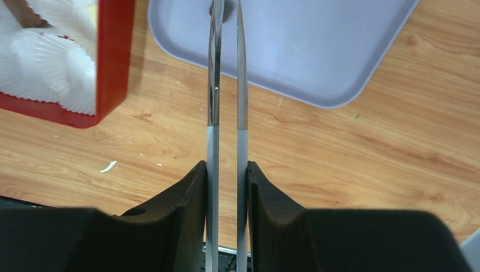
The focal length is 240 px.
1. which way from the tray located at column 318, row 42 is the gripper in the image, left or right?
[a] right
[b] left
[b]
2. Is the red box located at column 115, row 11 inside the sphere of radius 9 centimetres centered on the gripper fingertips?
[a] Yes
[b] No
[b]
